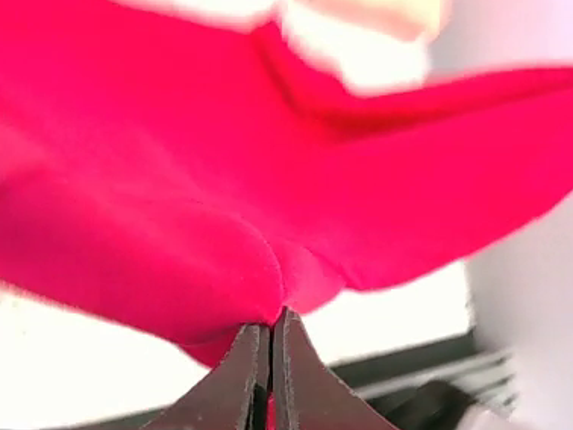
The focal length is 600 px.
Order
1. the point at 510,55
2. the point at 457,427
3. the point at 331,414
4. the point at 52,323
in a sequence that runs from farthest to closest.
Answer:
the point at 510,55 → the point at 457,427 → the point at 52,323 → the point at 331,414

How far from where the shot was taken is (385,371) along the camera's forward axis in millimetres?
732

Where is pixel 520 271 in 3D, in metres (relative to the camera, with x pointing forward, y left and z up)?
(0.862, -0.341, -0.083)

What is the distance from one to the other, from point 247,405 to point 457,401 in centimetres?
54.3

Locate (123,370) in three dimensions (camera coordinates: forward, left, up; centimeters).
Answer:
(51.6, 14.5, -13.8)

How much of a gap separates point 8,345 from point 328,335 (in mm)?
350

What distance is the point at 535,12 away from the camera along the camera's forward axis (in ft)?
2.788

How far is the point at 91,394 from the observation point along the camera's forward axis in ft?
1.619

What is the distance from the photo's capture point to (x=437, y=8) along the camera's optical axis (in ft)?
2.793

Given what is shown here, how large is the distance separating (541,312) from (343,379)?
338 millimetres

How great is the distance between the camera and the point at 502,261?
2.897 feet

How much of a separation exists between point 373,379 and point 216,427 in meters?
0.671

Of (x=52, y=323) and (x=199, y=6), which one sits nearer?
(x=52, y=323)

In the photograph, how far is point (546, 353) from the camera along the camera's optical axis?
831 millimetres

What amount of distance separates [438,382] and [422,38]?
0.498 m

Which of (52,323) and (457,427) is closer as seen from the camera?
(52,323)

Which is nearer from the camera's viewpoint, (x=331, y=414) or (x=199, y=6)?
(x=331, y=414)

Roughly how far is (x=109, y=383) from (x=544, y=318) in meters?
0.614

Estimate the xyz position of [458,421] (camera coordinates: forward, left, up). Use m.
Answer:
(0.560, -0.166, -0.199)

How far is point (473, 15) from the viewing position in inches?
36.38

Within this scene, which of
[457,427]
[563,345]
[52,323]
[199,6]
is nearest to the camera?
[52,323]

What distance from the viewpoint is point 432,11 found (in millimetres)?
846

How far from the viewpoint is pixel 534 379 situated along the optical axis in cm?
84.4
